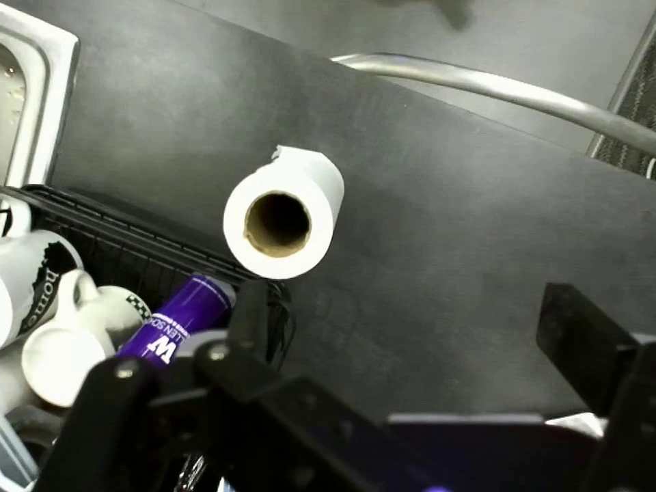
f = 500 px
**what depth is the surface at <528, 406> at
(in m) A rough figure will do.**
approximately 0.53 meters

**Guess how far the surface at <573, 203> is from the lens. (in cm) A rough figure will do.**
approximately 48 centimeters

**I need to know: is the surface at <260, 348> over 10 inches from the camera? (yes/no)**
no

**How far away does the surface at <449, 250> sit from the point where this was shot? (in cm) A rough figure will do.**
approximately 50 centimeters

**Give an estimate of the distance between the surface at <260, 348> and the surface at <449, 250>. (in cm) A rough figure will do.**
approximately 40 centimeters

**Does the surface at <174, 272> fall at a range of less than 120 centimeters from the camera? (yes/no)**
yes

